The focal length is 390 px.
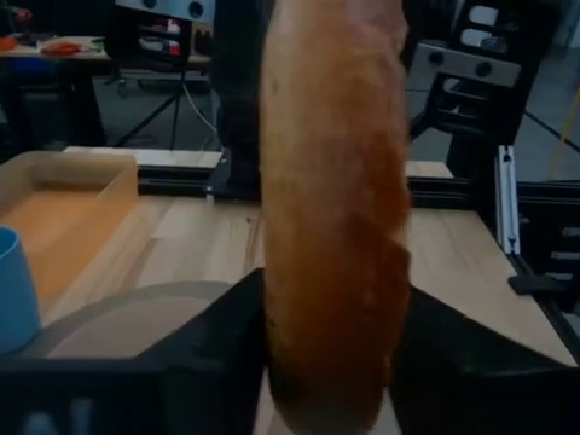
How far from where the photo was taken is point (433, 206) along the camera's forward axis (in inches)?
25.93

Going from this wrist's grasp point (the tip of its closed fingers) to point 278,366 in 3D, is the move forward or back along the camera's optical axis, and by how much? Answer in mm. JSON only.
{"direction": "back", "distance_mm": 26}

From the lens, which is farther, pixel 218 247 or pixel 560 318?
pixel 218 247

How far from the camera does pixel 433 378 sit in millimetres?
69

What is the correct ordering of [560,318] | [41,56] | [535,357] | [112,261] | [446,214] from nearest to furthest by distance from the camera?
1. [535,357]
2. [560,318]
3. [112,261]
4. [446,214]
5. [41,56]

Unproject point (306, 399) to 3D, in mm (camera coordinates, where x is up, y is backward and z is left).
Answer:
(-39, -83, -3)

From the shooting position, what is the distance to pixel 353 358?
0.250 feet

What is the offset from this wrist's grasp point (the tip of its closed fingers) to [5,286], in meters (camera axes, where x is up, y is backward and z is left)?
(-0.042, -0.236, 0.265)

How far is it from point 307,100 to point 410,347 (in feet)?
0.169

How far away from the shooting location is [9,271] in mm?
345

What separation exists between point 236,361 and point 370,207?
0.114ft

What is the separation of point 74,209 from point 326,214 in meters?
0.639

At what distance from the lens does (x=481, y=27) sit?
0.177 meters

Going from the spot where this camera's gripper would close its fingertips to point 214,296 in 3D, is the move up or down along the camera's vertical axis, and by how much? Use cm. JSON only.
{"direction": "down", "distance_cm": 7.2}

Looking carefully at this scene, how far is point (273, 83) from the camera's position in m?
0.071

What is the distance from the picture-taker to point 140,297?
44.6cm

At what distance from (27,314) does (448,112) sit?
1.339ft

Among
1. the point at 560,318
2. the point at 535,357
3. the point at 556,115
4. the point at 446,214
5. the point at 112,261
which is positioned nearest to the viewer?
the point at 535,357

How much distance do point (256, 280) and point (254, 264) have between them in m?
0.420

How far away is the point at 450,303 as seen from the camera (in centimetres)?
45.6

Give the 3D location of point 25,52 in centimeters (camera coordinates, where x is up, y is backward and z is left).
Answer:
(126.7, -297.7, 202.8)

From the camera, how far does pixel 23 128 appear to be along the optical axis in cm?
262.6

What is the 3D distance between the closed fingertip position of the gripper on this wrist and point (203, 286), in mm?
379

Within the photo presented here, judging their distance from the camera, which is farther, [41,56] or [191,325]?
[41,56]

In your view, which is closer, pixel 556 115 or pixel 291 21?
pixel 291 21

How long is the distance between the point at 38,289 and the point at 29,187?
11.71 inches

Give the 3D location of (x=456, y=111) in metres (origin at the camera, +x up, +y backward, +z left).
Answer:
(0.054, -0.198, -0.084)
